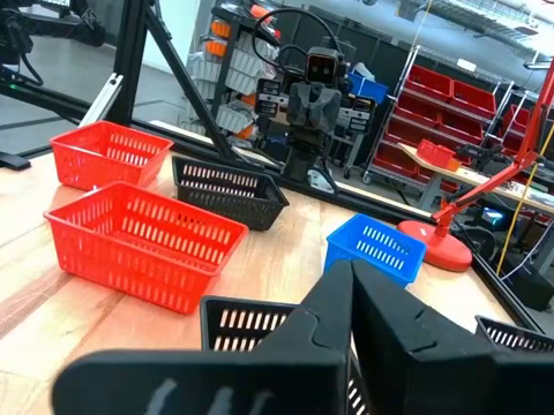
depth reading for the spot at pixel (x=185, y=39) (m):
3.49
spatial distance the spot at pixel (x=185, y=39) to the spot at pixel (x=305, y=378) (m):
3.88
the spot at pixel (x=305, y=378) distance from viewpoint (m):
0.03
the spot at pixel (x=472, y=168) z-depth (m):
3.00
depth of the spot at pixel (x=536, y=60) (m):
3.97
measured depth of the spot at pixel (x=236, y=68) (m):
2.85
